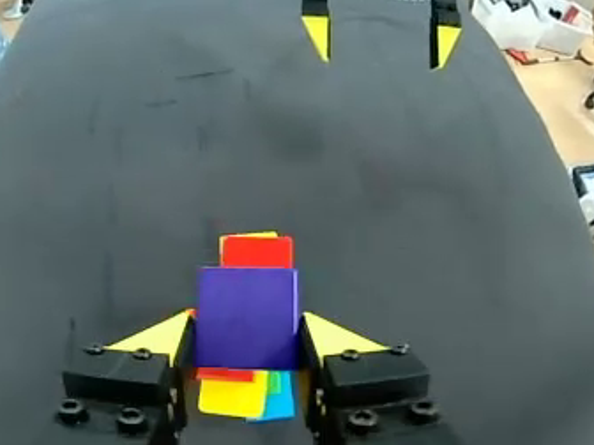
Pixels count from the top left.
the purple cube grip opening: 3.0cm
